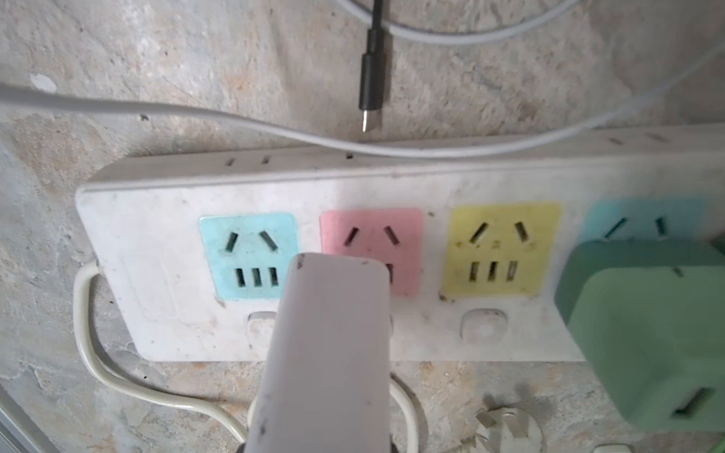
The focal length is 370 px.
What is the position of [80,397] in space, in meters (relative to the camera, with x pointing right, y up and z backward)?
(-0.174, -0.099, -0.203)

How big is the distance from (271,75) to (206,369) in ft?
0.492

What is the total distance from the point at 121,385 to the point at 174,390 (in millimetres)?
30

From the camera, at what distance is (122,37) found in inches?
4.89

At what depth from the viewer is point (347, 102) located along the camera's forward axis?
138 mm

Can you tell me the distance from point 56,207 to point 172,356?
81 millimetres

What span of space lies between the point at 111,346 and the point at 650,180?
0.801ft

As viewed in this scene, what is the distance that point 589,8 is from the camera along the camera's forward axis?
0.422 ft

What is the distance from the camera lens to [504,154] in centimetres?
12.1

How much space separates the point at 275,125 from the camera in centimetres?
13.8

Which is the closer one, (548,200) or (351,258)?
(351,258)

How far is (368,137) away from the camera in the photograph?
0.143 metres

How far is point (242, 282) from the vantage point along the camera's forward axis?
0.134m

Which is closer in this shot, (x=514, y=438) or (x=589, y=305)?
(x=589, y=305)

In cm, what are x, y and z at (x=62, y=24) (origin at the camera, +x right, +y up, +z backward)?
(-10.4, 6.5, -12.2)

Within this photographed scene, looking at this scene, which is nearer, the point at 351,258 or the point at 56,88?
the point at 351,258

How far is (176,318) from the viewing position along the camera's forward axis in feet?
0.459

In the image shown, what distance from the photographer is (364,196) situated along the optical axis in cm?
12.0

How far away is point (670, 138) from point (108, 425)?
12.26 inches

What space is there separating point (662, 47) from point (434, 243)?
3.61 inches

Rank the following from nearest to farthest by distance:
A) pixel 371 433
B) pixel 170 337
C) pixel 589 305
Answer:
pixel 371 433 < pixel 589 305 < pixel 170 337

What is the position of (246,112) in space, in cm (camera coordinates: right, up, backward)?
(-4.4, 3.9, -13.7)

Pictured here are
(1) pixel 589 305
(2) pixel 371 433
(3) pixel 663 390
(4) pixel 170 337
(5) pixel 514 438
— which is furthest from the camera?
(5) pixel 514 438
